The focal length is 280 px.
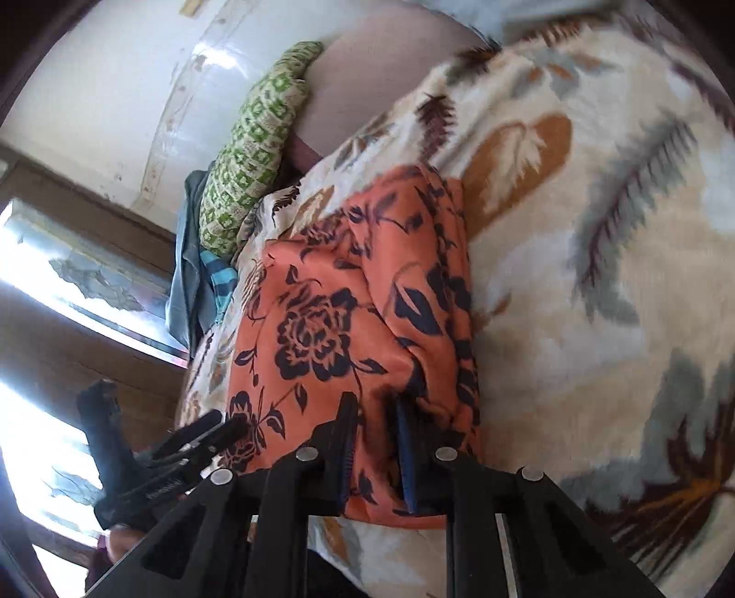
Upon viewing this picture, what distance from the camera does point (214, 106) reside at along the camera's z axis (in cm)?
64.0

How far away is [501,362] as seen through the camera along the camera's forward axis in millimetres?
142

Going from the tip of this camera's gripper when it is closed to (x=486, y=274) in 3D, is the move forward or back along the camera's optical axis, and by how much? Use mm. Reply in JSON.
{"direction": "forward", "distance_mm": 49}

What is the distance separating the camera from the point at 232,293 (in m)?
0.61

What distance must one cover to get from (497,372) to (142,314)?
1.34 m

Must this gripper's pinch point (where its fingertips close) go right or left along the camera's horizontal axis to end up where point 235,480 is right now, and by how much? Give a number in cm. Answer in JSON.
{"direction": "left", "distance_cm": 4.0}

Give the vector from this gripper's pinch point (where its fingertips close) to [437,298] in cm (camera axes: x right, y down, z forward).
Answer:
(3.0, -4.9, 0.6)

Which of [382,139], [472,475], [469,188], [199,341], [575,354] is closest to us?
[472,475]

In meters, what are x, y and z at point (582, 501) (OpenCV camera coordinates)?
(0.091, 0.076, 0.078)

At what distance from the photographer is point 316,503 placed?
2.57 inches

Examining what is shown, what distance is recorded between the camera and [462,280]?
15.7 cm

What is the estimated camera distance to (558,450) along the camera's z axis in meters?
0.10

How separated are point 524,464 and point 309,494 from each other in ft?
0.33

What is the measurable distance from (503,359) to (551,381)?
3.3cm

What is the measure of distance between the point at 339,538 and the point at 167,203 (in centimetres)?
150.5

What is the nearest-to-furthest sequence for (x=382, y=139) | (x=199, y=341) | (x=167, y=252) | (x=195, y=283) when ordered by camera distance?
(x=382, y=139) → (x=195, y=283) → (x=199, y=341) → (x=167, y=252)

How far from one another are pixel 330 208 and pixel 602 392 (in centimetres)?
41.3

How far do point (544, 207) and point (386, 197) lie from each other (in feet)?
0.37

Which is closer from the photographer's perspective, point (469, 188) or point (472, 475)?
point (472, 475)

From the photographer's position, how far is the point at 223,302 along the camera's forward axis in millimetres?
629

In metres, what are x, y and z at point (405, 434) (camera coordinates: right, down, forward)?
(0.011, 0.038, 0.092)

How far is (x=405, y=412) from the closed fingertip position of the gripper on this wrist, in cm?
2.7

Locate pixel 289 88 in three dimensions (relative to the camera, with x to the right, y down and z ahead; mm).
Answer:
(-161, -458, 388)

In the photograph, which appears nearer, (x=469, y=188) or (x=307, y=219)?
(x=469, y=188)

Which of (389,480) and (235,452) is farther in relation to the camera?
(235,452)

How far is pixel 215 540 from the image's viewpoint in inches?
1.66

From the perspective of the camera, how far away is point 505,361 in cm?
14.1
